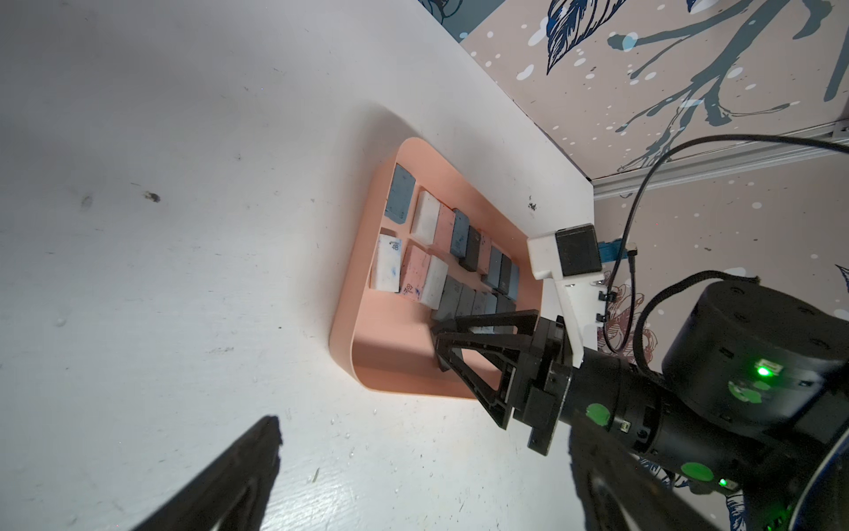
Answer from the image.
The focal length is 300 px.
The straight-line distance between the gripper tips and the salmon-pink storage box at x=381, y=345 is 163 millimeters.
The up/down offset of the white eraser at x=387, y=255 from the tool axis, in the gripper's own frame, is 23 millimeters down.
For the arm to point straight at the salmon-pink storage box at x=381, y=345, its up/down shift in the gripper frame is 88 millimeters down.
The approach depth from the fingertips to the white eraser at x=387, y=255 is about 164 millimeters.
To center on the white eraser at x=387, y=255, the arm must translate left.
